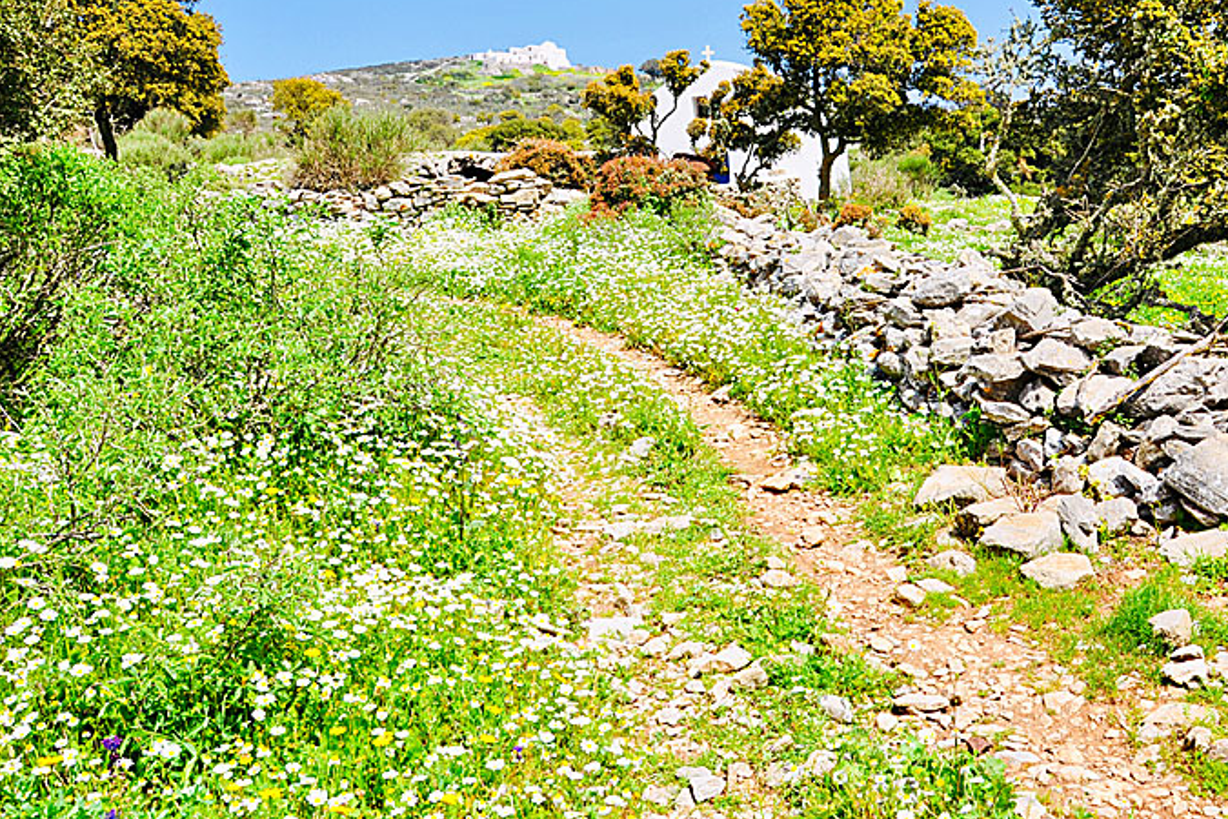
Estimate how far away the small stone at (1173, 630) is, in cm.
519.5
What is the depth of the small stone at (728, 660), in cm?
530.9
